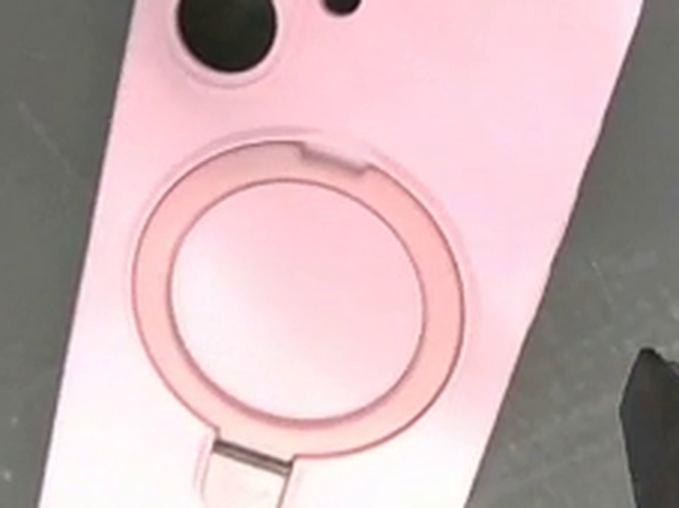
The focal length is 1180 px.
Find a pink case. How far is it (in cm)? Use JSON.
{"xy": [327, 228], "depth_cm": 19.2}
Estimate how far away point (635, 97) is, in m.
0.185
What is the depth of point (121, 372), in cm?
20.9
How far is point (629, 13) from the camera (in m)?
0.174
